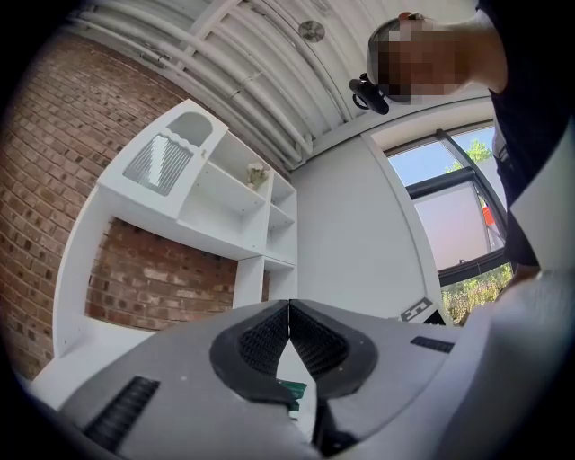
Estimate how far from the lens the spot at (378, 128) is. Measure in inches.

49 inches.

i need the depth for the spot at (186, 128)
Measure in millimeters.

522 millimeters.

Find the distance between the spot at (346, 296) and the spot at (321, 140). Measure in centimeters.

186 centimeters.

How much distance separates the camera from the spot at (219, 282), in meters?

0.75 meters.

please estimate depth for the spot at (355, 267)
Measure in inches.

37 inches.

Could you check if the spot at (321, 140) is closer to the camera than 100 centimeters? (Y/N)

N.

